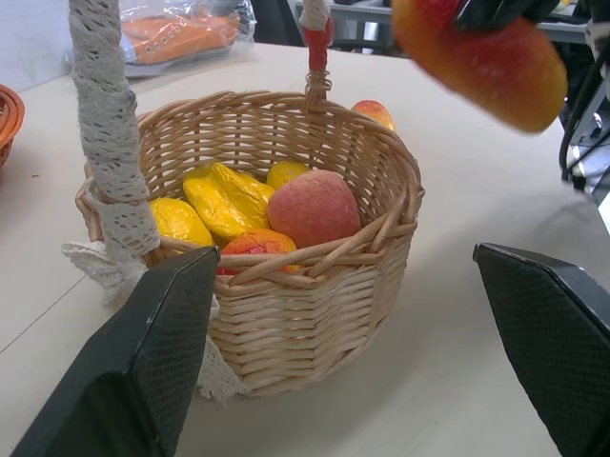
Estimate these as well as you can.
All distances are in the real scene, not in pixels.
| the spot at pixel <153, 334> → the spot at pixel <16, 339> length | 25.2 centimeters. |
| the spot at pixel <98, 157> compared to the spot at pixel <365, 262>, nearer | The spot at pixel <98, 157>. |
| the spot at pixel <153, 334> camera distance | 6.1 centimeters. |
| the spot at pixel <363, 284> depth value | 19.2 centimeters. |
